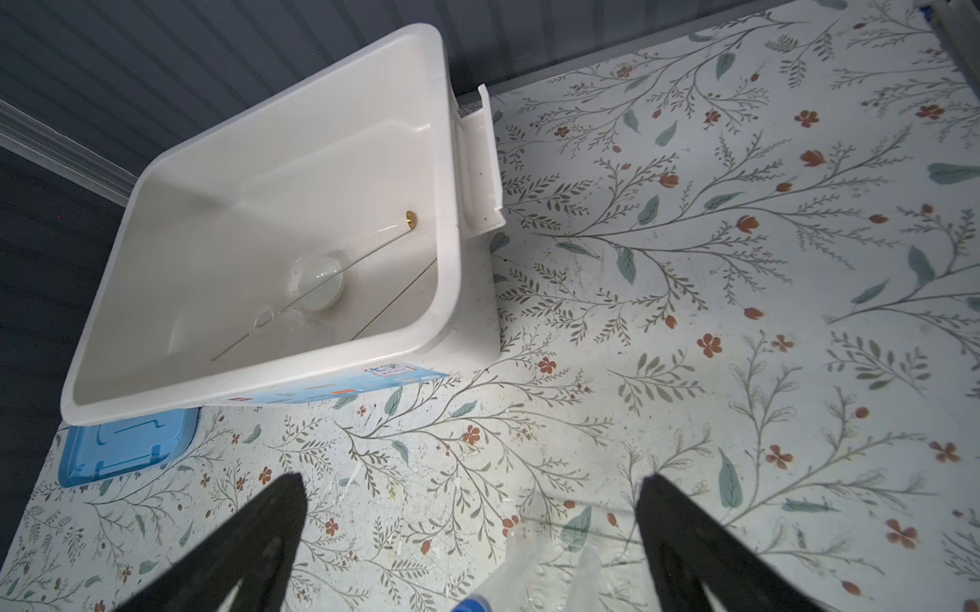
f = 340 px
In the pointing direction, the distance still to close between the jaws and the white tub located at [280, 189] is 31 cm.
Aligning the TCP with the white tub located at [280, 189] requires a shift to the left.
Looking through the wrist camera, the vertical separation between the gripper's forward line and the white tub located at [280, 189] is 2 cm up.
